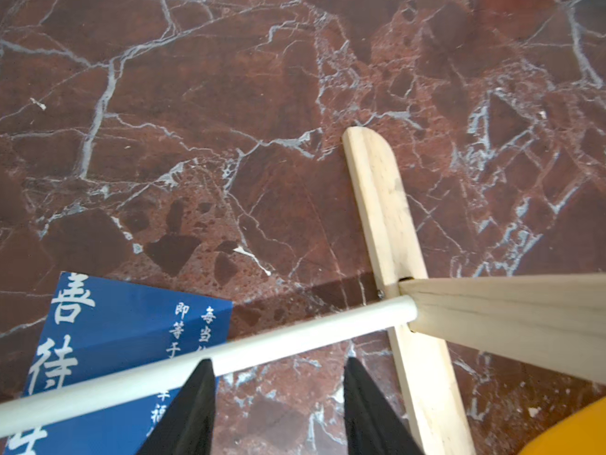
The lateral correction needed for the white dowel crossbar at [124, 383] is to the left.
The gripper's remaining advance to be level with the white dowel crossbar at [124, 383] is 3.5 centimetres.
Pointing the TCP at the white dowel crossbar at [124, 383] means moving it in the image down.
